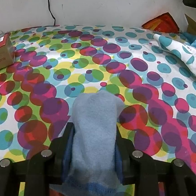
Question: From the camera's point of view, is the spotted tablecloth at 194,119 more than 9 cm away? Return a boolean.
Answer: True

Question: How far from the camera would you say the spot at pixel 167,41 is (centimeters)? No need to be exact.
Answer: The camera is 20 cm from the spot at pixel 167,41.

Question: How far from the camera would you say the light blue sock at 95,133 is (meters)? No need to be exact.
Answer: I'd estimate 0.09 m.

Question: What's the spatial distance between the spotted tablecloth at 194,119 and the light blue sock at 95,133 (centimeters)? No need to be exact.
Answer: They're about 13 cm apart.

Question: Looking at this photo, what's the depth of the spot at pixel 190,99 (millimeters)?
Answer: The spot at pixel 190,99 sits about 161 mm away.

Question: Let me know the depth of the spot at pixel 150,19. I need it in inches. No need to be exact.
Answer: About 11 in.

